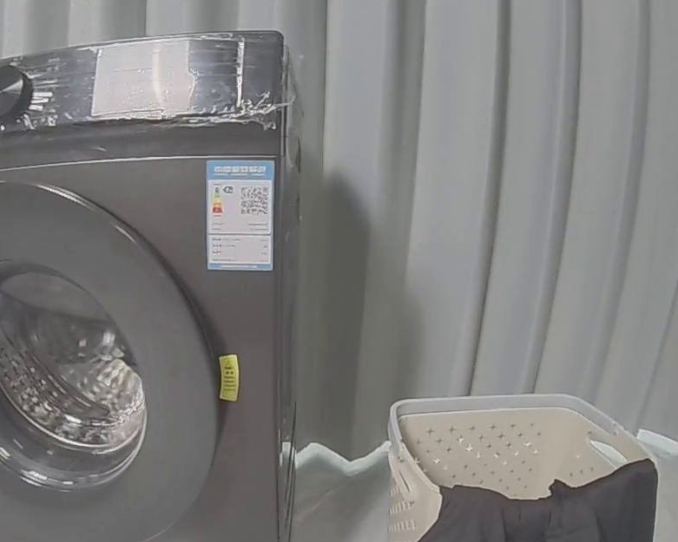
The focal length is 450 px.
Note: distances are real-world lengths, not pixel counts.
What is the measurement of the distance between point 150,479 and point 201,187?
13.21 inches

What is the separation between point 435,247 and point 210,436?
74.5 centimetres

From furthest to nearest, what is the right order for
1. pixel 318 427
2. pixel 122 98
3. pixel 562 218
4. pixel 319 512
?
pixel 318 427
pixel 562 218
pixel 319 512
pixel 122 98

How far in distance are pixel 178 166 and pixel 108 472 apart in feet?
1.27

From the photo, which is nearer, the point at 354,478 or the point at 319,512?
the point at 319,512

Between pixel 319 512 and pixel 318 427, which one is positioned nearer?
pixel 319 512

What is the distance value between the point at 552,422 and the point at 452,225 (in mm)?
481

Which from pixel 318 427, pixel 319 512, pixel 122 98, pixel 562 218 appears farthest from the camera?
pixel 318 427

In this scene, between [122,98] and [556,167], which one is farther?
[556,167]

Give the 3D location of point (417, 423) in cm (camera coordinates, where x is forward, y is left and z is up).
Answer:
(72.2, -13.4, -25.3)

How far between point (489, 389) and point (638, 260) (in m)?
0.54

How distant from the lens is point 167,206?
0.44 m

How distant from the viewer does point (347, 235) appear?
3.307 ft

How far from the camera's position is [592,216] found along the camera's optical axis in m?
1.05

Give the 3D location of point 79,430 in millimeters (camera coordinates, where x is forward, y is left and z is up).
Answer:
(564, 376, -223)

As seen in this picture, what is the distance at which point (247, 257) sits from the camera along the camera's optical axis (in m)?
0.45

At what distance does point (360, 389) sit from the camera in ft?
3.42

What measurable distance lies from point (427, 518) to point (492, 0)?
1.00m

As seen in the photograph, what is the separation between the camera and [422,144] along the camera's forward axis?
1.04m

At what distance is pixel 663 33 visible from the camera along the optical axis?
3.209ft

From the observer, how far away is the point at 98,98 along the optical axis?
41.1cm

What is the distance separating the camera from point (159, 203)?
439mm

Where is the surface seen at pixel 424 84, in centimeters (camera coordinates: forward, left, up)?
(101.3, -19.6, 43.2)
